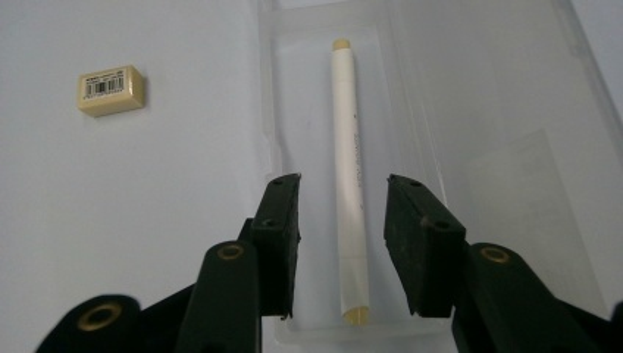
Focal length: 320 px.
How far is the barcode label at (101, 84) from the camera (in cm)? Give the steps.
Real size: about 2.4 cm
Endpoints: (85, 89), (125, 79)
Size in pixels = sqrt((125 - 85)^2 + (89 - 79)^2) = 41 px
Depth = focal length * real size / size in pixels = 320 * 2.4 / 41 = 18.7 cm
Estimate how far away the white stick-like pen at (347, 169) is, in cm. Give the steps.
Real size: about 14.7 cm
Endpoints: (340, 40), (356, 323)
Size in pixels = sqrt((356 - 340)^2 + (323 - 40)^2) = 283 px
Depth = focal length * real size / size in pixels = 320 * 14.7 / 283 = 16.6 cm
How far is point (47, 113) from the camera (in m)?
0.197
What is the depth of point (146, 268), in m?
0.164
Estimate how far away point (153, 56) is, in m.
0.203
